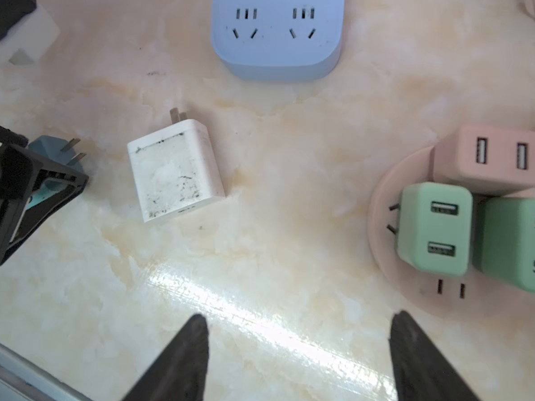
From where the fingers are now, what move reaches the power strip? Give all three directions. Answer in a sentence.
The arm brings its fingertips to the power strip by translating the gripper 1.4 cm left, 8.4 cm up and 18.0 cm forward.

How far forward until the jaws are level with the white plug? Answer in a sentence.
The gripper's remaining advance to be level with the white plug is 12.3 cm.

You're trying to reach the white plug. Move left or right? Answer in a sentence.
Relative to my fingers, the white plug is on my left.

